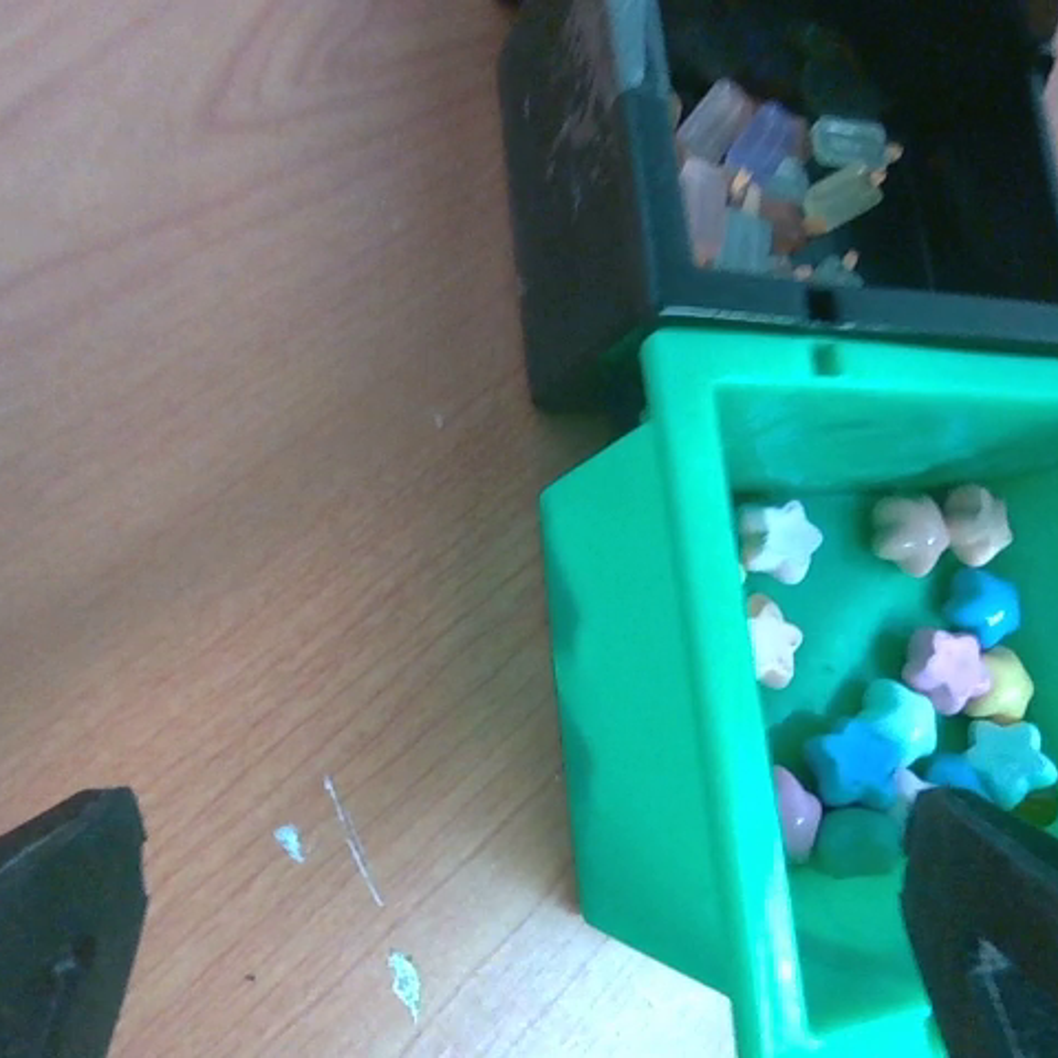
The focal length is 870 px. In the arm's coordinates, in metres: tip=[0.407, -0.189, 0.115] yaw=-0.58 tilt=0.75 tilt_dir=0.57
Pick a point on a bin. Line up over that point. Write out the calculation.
Bin: at (970, 265)
Spot straight below the gripper: (361, 797)
Gap right in the image ≈ 0.177 m
Gap up in the image ≈ 0.154 m
Image right, in the arm's axes = (cos(yaw), sin(yaw)) = (cos(-0.58), sin(-0.58)) = (0.836, -0.548)
Image up, in the arm's axes = (-sin(yaw), cos(yaw)) = (0.548, 0.836)
Move = gap right * image right + gap up * image up = 0.177 * (0.836, -0.548) + 0.154 * (0.548, 0.836) = (0.232, 0.032) m
New position = tip + move = (0.407, -0.189) + (0.232, 0.032) = (0.639, -0.157) m
Distance to move = sqrt(0.232^2 + 0.032^2) = 0.234 m
Lined up already (within 0.02 m)? 0.234 >= 0.02, so no
